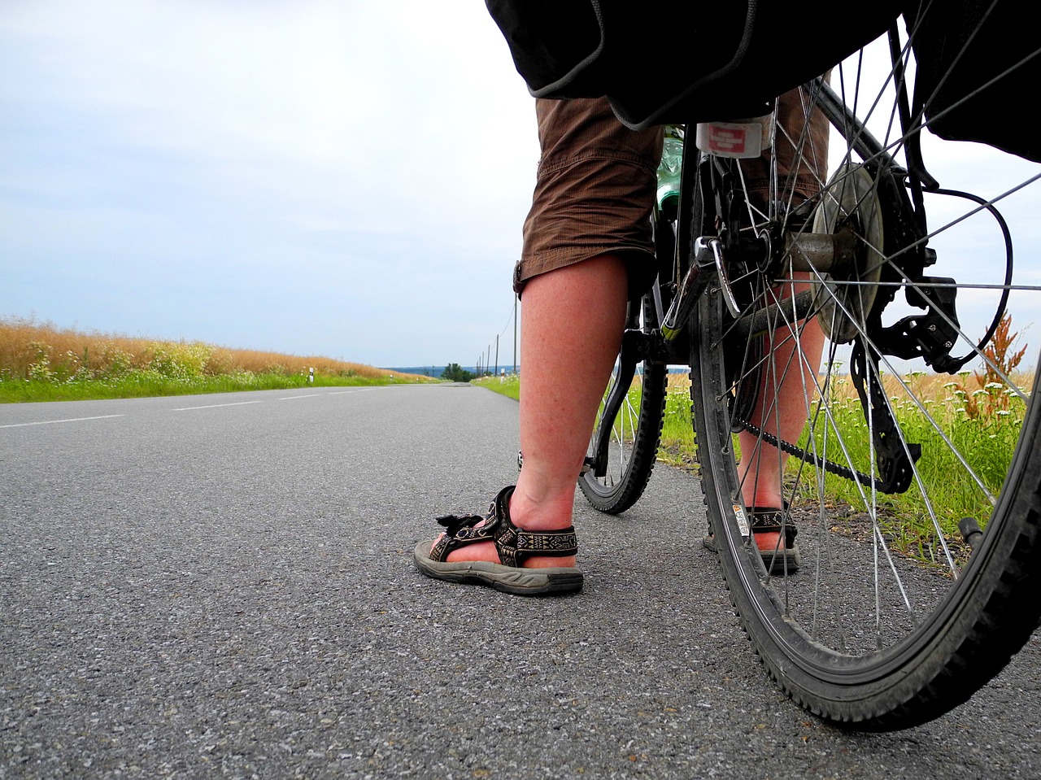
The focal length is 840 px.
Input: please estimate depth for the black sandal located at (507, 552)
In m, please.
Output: 1.091 m
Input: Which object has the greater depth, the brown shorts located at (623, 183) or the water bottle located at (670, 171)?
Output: the water bottle
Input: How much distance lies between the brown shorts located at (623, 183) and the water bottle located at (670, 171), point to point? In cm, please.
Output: 20.8 cm
